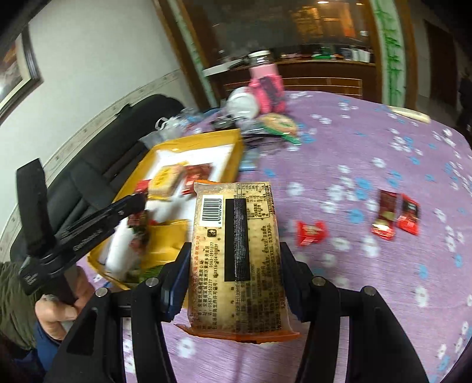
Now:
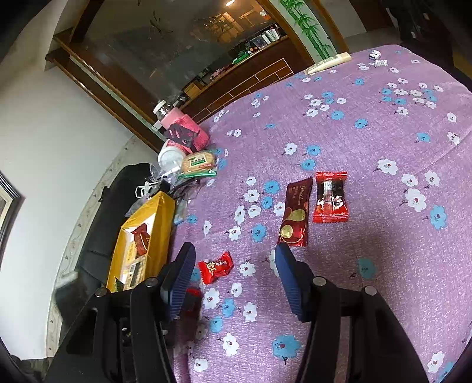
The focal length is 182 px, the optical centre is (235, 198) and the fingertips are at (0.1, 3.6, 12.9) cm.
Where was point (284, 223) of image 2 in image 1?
[379, 217]
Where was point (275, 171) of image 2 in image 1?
[366, 173]
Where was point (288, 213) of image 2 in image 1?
[382, 210]
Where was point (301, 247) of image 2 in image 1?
[387, 241]
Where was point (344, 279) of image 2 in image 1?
[410, 274]
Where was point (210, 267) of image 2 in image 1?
[307, 229]
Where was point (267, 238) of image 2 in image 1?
[362, 224]
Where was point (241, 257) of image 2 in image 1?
[334, 230]
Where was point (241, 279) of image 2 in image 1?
[333, 251]
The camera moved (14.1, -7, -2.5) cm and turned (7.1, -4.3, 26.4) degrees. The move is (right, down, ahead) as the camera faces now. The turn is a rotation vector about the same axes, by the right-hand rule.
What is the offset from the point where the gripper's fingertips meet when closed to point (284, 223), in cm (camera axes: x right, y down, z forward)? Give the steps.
In image 1: (379, 217)
Lens distortion: too large to triangulate
Estimated depth: about 19.0 cm
Right of the camera: about 5.3 cm
Down from the camera: about 2.7 cm
Offset = (right, down, depth) - fingertips = (5.3, 2.7, 19.0) - (0.1, 3.6, 12.9) = (5.2, -0.9, 6.1) cm
Is that point where the fingertips would close? no
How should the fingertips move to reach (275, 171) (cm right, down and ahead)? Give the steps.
In image 1: (366, 173)
Lens distortion: too large to triangulate
Estimated depth: about 25.7 cm
Right of the camera: about 5.9 cm
Down from the camera: about -4.0 cm
Offset = (right, down, depth) - fingertips = (5.9, -4.0, 25.7) - (0.1, 3.6, 12.9) = (5.8, -7.6, 12.8) cm
Is that point where the fingertips would close? no
